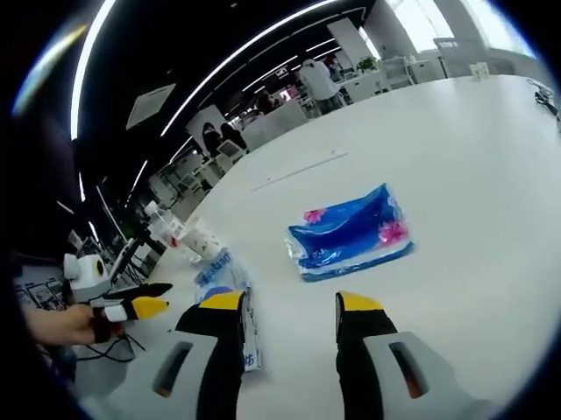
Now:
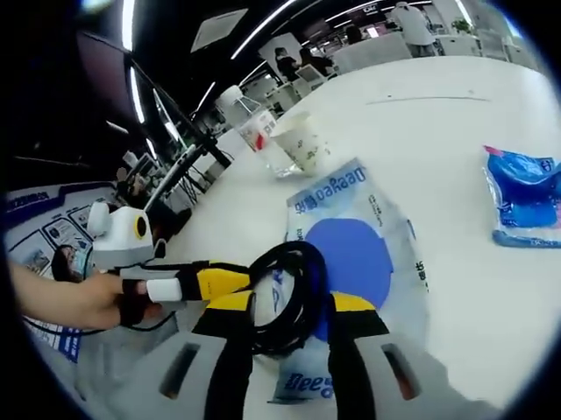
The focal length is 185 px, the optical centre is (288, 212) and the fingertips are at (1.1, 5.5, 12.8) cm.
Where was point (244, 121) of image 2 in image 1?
[162, 227]
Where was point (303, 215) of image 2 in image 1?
[203, 288]
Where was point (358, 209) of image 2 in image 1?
[226, 280]
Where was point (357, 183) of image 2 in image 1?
[226, 263]
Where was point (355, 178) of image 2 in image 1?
[225, 260]
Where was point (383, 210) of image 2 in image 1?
[236, 278]
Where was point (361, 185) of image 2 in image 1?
[228, 265]
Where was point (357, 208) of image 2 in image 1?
[225, 279]
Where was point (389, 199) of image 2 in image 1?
[241, 270]
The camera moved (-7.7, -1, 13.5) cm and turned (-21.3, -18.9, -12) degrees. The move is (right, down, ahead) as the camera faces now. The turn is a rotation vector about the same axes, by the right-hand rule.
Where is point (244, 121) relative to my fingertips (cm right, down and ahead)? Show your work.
Same point in image 1: (162, 227)
Lens distortion: too large to triangulate
Depth: about 24.6 cm
Right of the camera: about -6.6 cm
Down from the camera: about -13.7 cm
Offset = (right, down, depth) - fingertips = (-6.6, -13.7, 24.6) - (1.1, 5.5, 12.8) = (-7.7, -19.2, 11.8) cm
Would closing now pinch that exact spot? no
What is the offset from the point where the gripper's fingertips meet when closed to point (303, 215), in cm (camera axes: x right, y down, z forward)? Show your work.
Same point in image 1: (203, 288)
Lens distortion: too large to triangulate
Depth: about 20.7 cm
Right of the camera = (x - centre x) * depth / focal length = (303 - 288) * 20.7 / 185 = 1.7 cm
Down from the camera = (y - centre y) * depth / focal length = (215 - 212) * 20.7 / 185 = 0.3 cm
Offset = (right, down, depth) - fingertips = (1.7, 0.3, 20.7) - (1.1, 5.5, 12.8) = (0.6, -5.2, 7.9) cm
Would closing now pinch that exact spot? no
